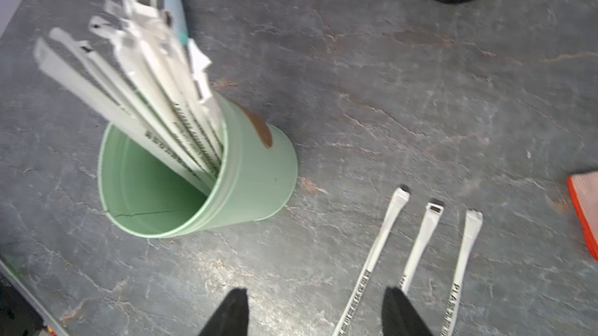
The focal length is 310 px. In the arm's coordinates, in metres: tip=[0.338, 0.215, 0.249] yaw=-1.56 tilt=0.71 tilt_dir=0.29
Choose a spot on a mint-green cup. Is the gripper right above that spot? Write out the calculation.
Mint-green cup: at (153, 203)
Where the gripper would land: (366, 237)
Gap right in the picture ≈ -0.166 m
Gap up in the picture ≈ 0.029 m
Picture right, in the arm's axes = (cos(yaw), sin(yaw)) = (cos(-1.56), sin(-1.56)) = (0.011, -1.000)
Picture up, in the arm's axes = (-sin(yaw), cos(yaw)) = (1.000, 0.011)
Move = gap right × picture right + gap up × picture up = -0.166 × (0.011, -1.000) + 0.029 × (1.000, 0.011) = (0.027, 0.166) m
Target = tip + move = (0.338, 0.215) + (0.027, 0.166) = (0.365, 0.381) m
Distance to move = √(0.027² + 0.166²) = 0.168 m
Lined up (within 0.02 m)? 0.168 ≥ 0.02, so no
